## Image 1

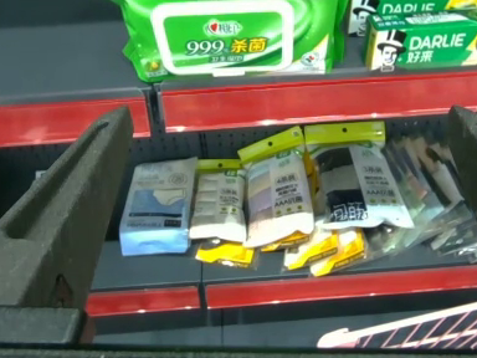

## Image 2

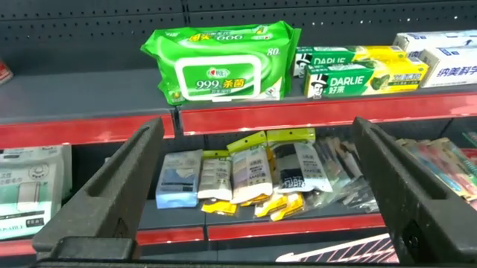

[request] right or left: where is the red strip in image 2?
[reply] right
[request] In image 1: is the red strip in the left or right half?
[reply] right
